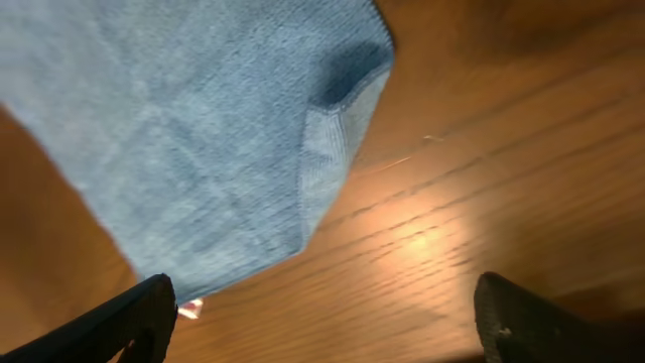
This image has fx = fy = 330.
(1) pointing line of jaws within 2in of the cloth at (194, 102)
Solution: No
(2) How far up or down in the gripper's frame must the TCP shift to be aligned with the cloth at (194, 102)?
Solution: 1.1in up
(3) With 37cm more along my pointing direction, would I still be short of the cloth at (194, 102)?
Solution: No
